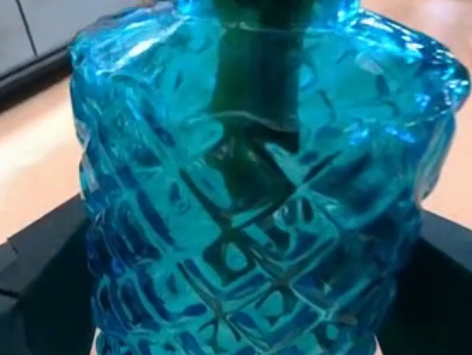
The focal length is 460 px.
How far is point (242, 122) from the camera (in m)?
0.061
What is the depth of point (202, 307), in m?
0.069
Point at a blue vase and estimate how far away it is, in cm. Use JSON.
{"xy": [256, 154], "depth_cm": 6.1}
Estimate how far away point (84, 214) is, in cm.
8.3
